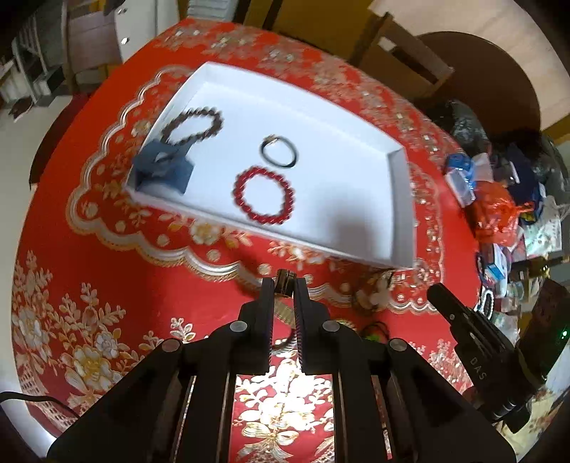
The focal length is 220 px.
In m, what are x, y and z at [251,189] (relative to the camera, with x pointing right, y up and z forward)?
(-0.033, 0.046, 0.227)

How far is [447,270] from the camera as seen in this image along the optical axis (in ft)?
1.09

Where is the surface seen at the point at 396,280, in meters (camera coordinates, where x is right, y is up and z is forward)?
(0.160, -0.067, 0.275)

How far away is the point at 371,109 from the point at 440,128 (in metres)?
0.37

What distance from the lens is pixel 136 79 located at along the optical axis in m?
0.21

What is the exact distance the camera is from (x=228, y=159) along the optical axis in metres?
0.23

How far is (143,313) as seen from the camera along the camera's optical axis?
164 millimetres

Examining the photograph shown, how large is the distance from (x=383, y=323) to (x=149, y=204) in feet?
1.01

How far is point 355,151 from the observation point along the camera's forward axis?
30.3 centimetres

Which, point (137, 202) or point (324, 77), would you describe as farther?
point (324, 77)

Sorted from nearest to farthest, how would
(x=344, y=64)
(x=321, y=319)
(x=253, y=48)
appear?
(x=321, y=319)
(x=253, y=48)
(x=344, y=64)

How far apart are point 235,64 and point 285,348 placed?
411mm

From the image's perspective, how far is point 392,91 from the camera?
0.45 meters

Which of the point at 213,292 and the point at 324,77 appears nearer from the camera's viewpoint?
the point at 213,292

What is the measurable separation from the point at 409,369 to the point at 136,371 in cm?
8.4

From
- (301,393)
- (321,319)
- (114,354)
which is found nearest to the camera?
(321,319)

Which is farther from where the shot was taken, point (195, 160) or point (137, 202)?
point (195, 160)

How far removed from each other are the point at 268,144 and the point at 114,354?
288mm

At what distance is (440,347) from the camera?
0.28 meters

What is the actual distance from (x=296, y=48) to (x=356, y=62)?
459 mm

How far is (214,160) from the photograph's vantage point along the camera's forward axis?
222 mm

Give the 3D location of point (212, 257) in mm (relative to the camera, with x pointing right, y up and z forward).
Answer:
(-66, -23, 201)

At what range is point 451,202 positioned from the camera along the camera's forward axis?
0.40 m
